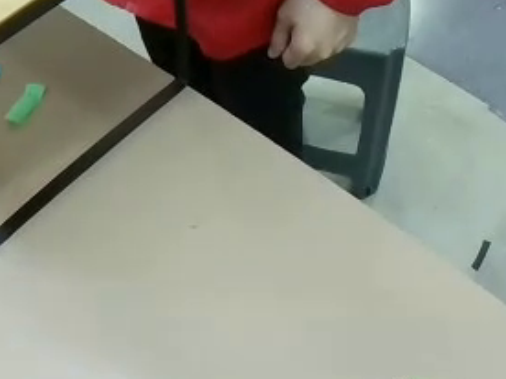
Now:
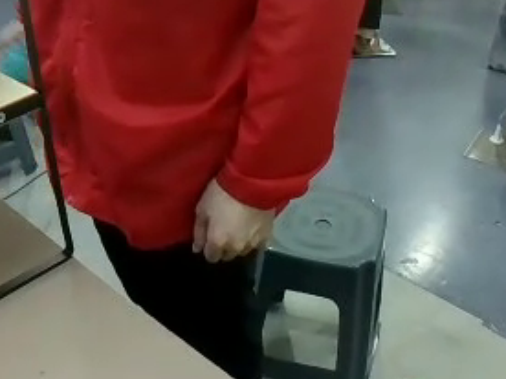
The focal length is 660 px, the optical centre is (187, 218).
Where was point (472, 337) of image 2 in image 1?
[478, 121]
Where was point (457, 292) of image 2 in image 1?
[461, 74]
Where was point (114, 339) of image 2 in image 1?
[260, 181]
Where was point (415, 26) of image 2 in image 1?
out of view
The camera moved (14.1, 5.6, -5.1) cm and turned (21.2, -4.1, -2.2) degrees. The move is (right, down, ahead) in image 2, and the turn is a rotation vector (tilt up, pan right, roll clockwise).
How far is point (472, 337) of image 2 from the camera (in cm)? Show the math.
In image 1: (478, 121)
Lens distortion: too large to triangulate
Estimated depth ≈ 156.9 cm
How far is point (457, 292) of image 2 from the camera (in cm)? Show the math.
In image 1: (461, 74)
Lens distortion: too large to triangulate
Estimated depth ≈ 170.9 cm
